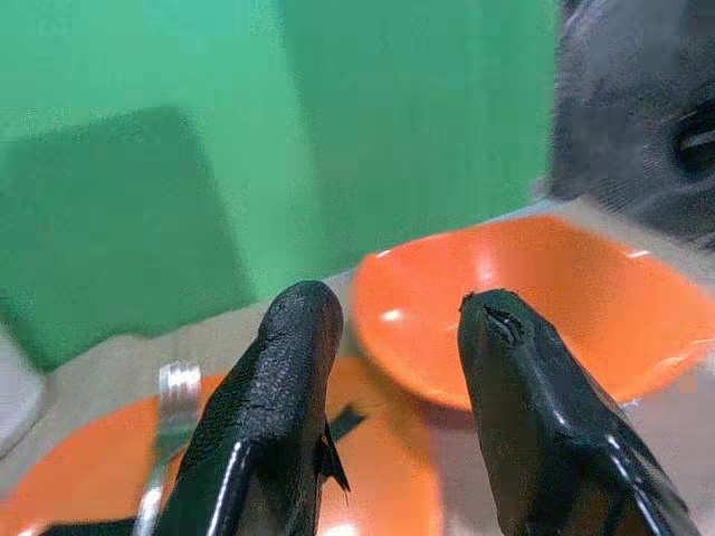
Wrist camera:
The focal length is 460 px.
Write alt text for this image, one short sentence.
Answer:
Two black gripper fingers reach over orange tableware and a fork in front of a green panel.
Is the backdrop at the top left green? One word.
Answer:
Yes
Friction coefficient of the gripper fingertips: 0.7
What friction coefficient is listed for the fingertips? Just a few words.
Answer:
0.7
How distant is the point at (629, 137) from the fork at pixel (168, 437)? Tell me briefly.
Answer:
roughly 57.4 centimeters
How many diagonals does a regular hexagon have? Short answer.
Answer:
9 diagonals
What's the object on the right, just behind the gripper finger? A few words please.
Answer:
an orange bowl
